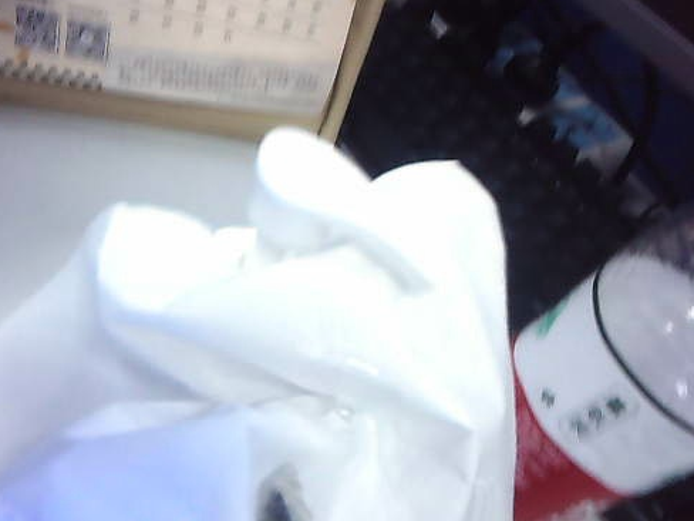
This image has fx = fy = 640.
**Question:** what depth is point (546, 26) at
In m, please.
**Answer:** It's roughly 0.448 metres from the lens.

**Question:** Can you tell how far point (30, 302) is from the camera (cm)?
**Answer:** Approximately 23.9 centimetres.

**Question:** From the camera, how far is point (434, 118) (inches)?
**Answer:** Point (434, 118) sits about 14.6 inches away.

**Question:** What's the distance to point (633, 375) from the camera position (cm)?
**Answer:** Approximately 17.6 centimetres.

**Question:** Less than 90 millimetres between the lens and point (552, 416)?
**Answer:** No.

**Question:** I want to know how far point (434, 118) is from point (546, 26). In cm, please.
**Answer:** My estimate is 14.0 centimetres.

